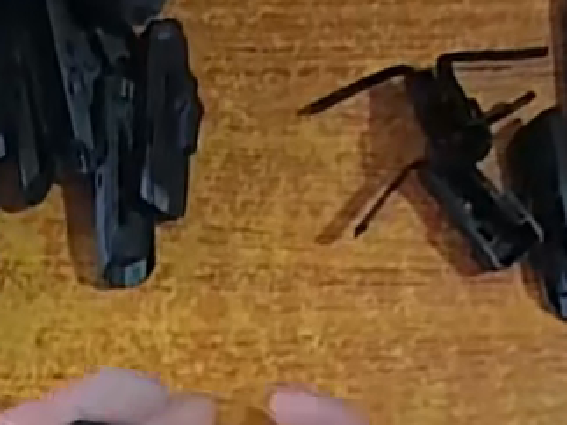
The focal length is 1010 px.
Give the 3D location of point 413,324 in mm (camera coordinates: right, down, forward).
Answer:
(44, 38, 352)

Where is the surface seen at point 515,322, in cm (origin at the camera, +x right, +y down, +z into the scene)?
(7.8, 3.7, 35.6)

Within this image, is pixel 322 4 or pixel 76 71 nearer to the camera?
pixel 76 71

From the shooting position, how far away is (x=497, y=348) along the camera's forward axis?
1.153 feet

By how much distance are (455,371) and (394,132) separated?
89 millimetres

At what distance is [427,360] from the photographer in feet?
1.146

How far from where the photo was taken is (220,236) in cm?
35.9

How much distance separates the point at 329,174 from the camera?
0.370m

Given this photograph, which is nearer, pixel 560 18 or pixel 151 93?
pixel 151 93

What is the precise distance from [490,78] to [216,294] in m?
0.131

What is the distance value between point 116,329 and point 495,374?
0.419 ft

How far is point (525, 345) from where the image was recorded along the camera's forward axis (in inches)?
13.92

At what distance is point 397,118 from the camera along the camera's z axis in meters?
0.378

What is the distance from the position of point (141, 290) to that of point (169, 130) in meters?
0.057

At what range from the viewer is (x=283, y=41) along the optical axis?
0.386 metres

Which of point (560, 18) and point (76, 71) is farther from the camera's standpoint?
point (560, 18)

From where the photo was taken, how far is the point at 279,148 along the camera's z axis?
37.2cm

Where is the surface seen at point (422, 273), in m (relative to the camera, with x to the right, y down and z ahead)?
(0.047, 0.021, 0.358)

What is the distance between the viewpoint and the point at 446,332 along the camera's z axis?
0.352 metres

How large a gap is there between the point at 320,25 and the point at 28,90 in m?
0.114
